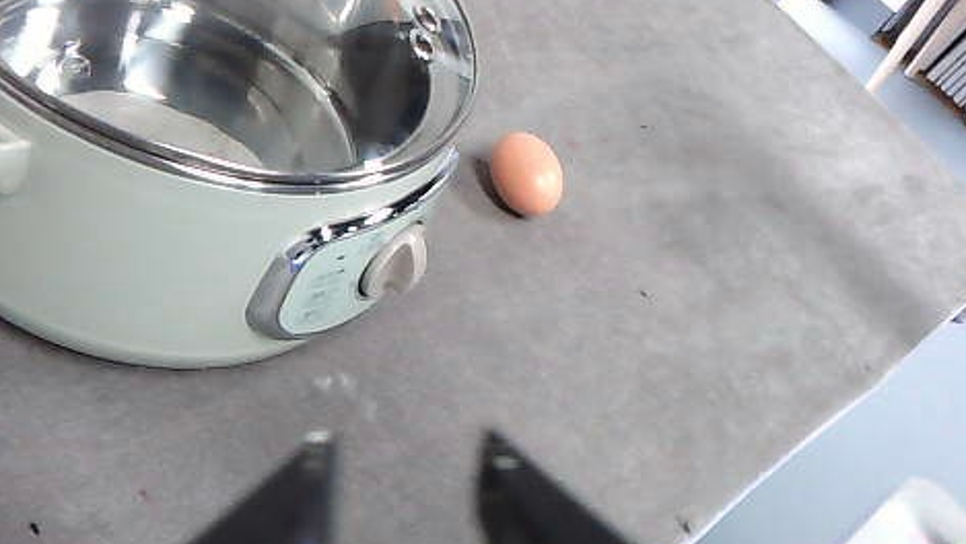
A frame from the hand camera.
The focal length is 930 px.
Query: If you stood behind the lens, would the lid be on your right compared to the egg at <524, 161>?
Result: No.
Query: Which way should a virtual pan shift the view, right or left, so that the lid drifts toward the edge?
Result: Right.
Query: If y coordinates were measured upward from the bottom edge of the photo, which of the egg at <524, 161> or the knob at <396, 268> would have the larger y?
Result: The egg.
Query: First claim: the knob is not nearer the camera than the egg at <524, 161>. Second claim: the egg at <524, 161> is not nearer the camera than the knob. Which is mistaken, the first claim or the second claim?
Result: The first claim.
Query: Treating the picture as a map oriented with north at the top, which is further south: the egg at <524, 161> or the lid?
Result: The egg.
